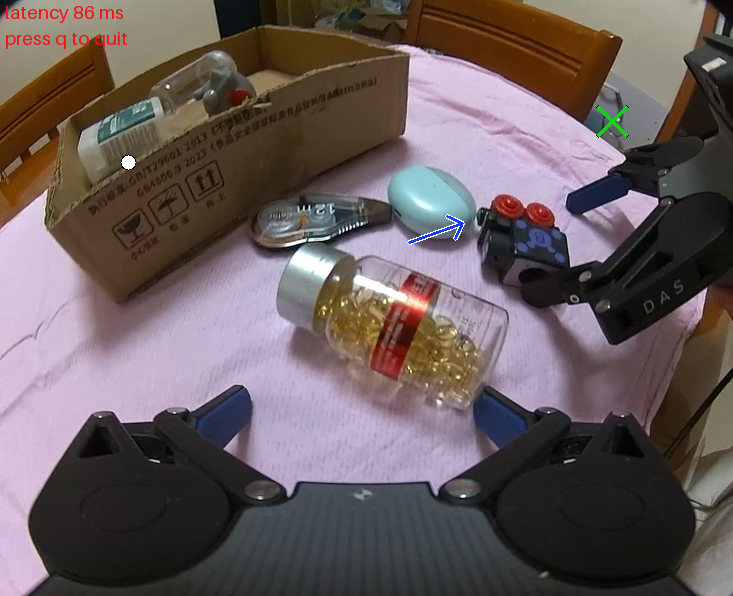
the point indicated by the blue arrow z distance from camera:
19cm
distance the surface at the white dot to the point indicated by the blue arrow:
27cm
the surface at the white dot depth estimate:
22cm
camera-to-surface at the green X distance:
101cm
